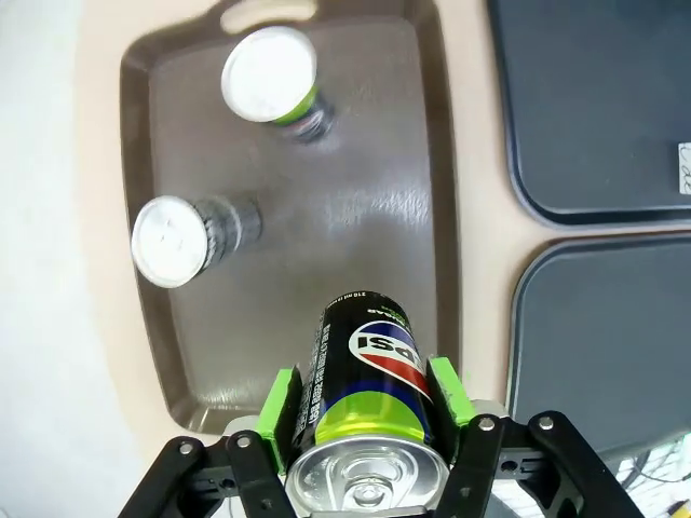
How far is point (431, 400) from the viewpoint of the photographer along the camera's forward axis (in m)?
0.12

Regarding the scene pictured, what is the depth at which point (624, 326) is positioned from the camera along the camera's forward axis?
33.1 centimetres

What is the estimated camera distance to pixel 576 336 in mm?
336

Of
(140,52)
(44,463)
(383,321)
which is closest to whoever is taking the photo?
(383,321)

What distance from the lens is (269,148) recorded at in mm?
309

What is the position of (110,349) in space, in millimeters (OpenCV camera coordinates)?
(-271, 78, 373)

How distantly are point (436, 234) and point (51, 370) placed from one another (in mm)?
495

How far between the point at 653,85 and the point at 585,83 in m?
0.09

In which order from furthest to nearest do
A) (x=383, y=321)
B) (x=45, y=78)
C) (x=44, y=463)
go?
(x=44, y=463), (x=45, y=78), (x=383, y=321)

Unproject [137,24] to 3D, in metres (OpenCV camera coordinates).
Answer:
(-0.213, -0.252, 0.284)

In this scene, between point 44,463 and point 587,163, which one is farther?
point 44,463

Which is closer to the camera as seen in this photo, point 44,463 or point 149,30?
point 149,30

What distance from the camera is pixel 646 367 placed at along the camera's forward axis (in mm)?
341

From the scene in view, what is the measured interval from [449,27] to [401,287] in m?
0.23

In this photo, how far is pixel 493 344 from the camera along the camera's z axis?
1.130ft

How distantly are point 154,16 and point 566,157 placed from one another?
408 mm

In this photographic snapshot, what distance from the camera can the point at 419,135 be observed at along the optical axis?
301 mm

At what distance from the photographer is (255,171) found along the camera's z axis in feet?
1.03

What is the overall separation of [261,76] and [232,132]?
0.13m

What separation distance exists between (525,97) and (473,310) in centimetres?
19.4

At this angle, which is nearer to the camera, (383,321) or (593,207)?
(383,321)

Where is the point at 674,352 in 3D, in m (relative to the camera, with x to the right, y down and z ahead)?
(0.369, 0.084, 0.335)

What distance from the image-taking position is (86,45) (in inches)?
11.38
